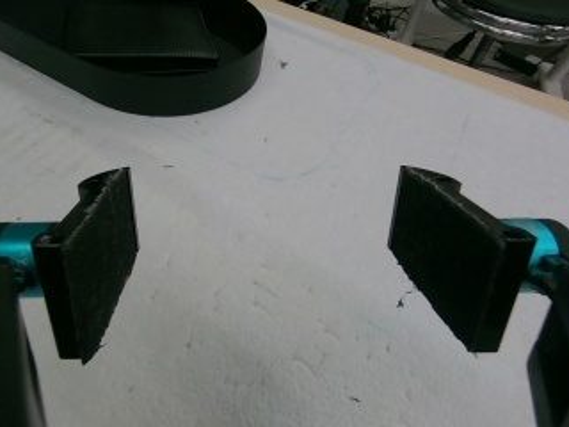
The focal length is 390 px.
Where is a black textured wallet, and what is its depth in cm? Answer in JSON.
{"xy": [137, 36], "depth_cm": 29.3}
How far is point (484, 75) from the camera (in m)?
0.345
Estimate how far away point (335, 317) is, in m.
0.176
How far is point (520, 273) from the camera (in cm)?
7.5
